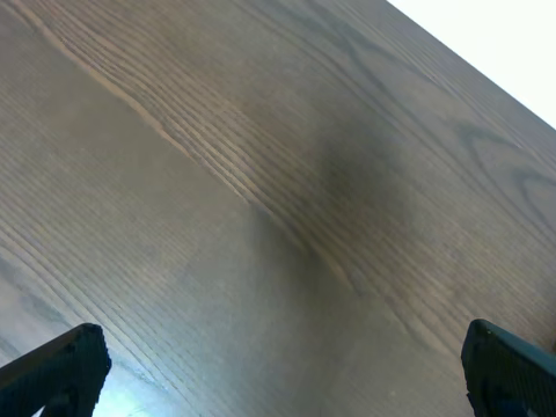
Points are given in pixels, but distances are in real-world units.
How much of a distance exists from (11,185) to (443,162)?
1.526 ft

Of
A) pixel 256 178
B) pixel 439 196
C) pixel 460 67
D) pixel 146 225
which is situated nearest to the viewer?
pixel 146 225

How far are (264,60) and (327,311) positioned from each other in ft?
0.968

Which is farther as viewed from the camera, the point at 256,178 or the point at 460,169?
the point at 460,169

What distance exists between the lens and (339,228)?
0.403 m

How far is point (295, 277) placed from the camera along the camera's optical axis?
0.379 meters

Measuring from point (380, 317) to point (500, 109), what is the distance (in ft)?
1.071

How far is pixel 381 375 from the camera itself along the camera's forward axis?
0.367 meters

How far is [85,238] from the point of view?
35.3 cm

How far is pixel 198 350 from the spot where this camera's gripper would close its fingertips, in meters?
0.275

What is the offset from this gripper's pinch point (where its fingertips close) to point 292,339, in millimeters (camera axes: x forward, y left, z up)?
(266, -15, -93)

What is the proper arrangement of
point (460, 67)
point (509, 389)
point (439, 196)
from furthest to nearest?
point (460, 67)
point (439, 196)
point (509, 389)

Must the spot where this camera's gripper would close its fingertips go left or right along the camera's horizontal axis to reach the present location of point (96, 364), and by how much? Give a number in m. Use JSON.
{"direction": "left", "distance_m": 0.044}

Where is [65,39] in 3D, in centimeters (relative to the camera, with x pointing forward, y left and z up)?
(40.8, 23.4, 18.5)

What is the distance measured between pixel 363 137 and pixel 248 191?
154 mm

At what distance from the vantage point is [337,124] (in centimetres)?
44.1

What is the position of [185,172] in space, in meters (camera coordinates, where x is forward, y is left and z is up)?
(0.390, 0.096, 0.038)

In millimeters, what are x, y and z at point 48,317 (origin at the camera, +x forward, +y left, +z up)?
(328, 203, -97)

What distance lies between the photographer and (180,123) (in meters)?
0.405

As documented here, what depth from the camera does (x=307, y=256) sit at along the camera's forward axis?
1.272ft

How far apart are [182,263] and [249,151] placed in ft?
0.457

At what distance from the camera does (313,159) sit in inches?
16.59

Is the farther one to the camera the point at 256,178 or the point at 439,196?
the point at 439,196

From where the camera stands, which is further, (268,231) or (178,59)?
(178,59)

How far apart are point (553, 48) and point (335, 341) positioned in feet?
1.375

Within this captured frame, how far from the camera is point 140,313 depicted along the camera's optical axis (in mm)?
343

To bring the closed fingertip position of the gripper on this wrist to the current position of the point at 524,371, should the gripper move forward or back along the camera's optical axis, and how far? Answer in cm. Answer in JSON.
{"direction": "back", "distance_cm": 2.6}
